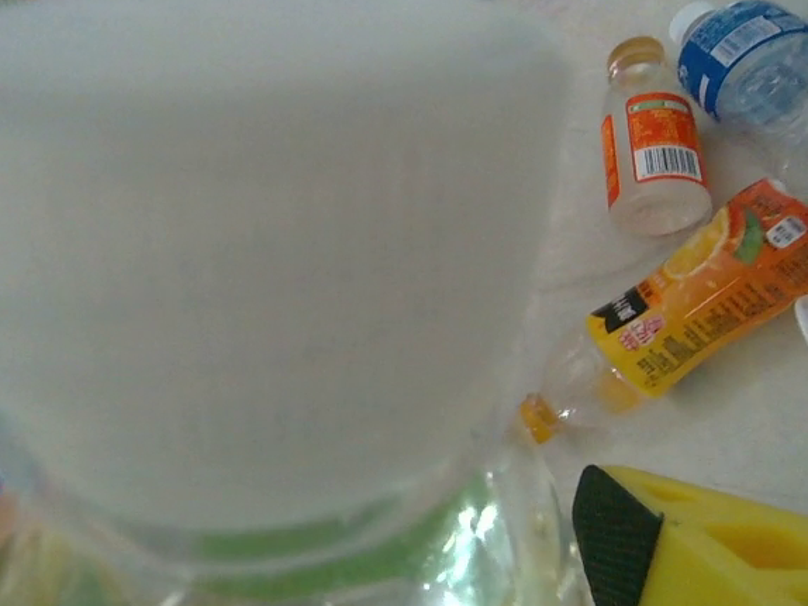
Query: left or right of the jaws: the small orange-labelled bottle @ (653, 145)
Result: right
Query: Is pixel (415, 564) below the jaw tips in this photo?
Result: yes
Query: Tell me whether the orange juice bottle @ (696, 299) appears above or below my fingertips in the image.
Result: above
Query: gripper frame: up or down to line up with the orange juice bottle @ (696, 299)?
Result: down
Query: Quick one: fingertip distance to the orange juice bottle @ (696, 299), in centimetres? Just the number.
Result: 27.5
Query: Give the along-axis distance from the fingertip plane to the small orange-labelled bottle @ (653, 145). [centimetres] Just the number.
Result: 28.1
